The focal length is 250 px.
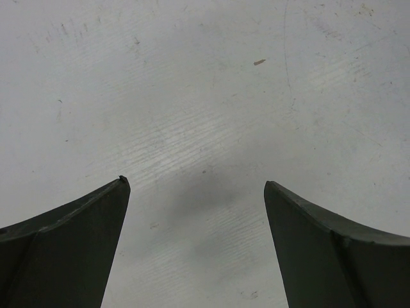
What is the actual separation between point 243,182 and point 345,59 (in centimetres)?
16.4

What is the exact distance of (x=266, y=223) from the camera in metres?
0.248

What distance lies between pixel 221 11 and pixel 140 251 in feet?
0.825

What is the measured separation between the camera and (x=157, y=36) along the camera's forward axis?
25.1 cm

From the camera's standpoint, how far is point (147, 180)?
246 millimetres

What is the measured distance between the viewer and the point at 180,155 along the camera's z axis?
0.248m

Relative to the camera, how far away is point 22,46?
0.810 ft

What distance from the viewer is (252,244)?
0.246 metres

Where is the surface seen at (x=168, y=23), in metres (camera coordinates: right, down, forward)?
(-0.035, -0.134, 0.252)

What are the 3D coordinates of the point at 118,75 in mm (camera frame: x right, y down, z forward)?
(-84, -81, 249)

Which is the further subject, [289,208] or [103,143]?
[103,143]

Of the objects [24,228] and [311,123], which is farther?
[311,123]

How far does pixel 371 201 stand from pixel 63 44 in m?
0.346

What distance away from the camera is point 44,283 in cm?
7.4

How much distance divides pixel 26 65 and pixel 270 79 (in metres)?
0.244

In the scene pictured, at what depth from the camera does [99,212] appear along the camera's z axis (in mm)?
112

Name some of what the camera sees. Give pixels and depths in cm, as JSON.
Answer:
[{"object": "bare table", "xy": [192, 96], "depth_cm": 25.0}]
